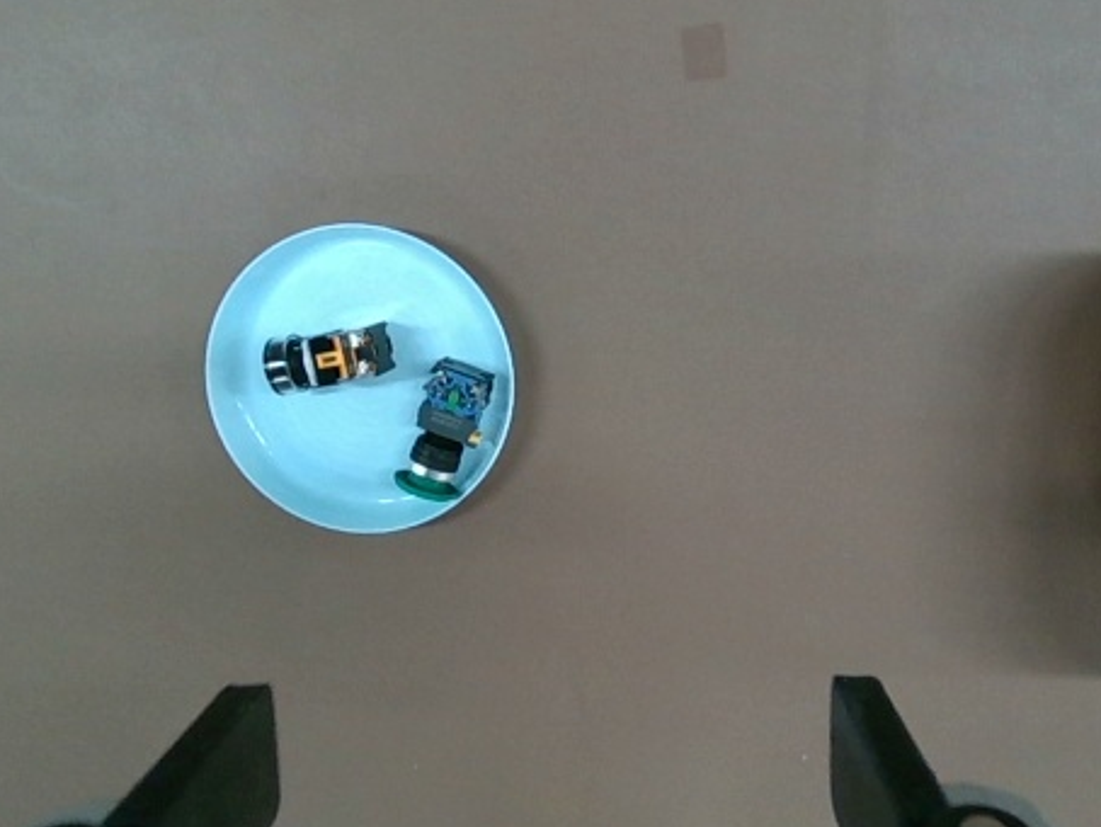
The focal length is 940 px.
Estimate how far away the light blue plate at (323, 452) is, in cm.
56.2
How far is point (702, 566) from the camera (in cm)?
57.1
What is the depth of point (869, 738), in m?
0.13
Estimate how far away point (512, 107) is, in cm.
54.1
